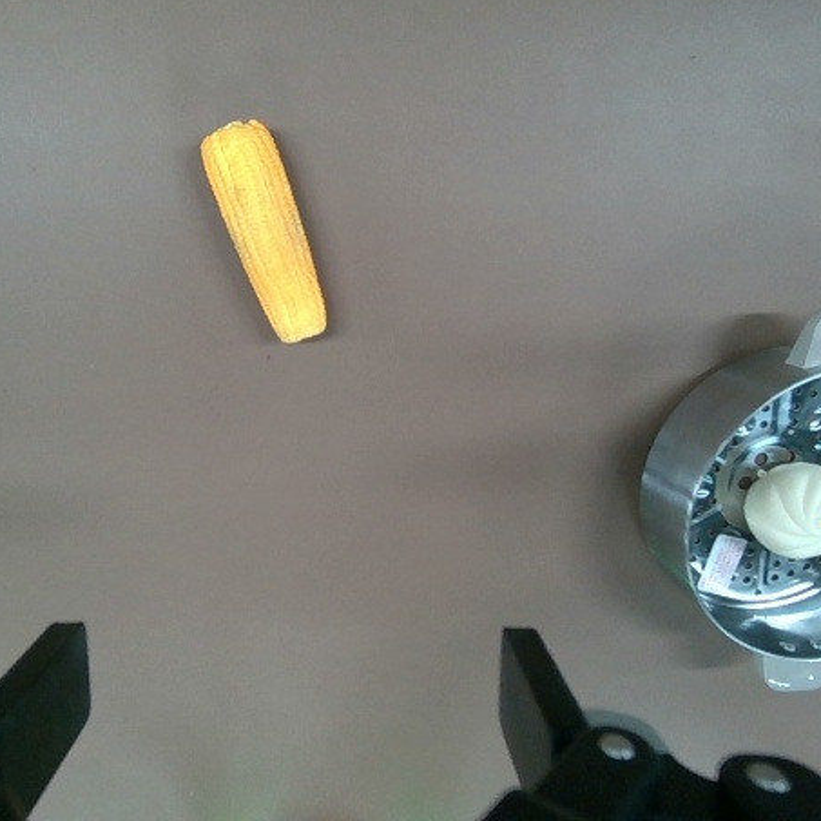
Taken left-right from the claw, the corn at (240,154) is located 5.6 cm left.
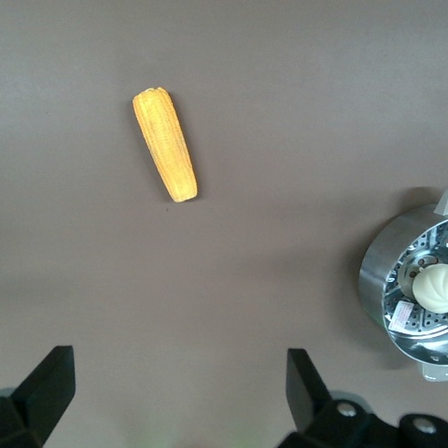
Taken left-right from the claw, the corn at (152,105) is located 5.6 cm left.
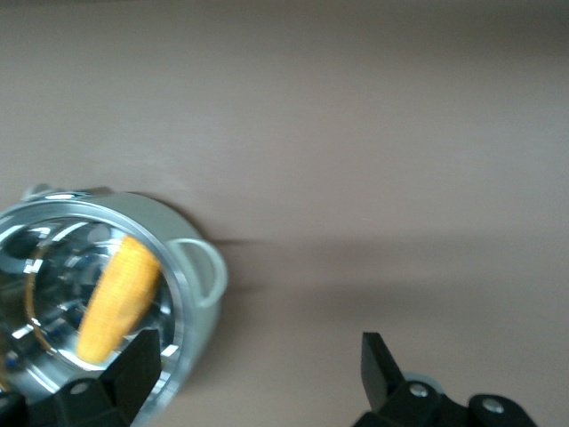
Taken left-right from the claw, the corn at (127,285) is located 16.2 cm left.
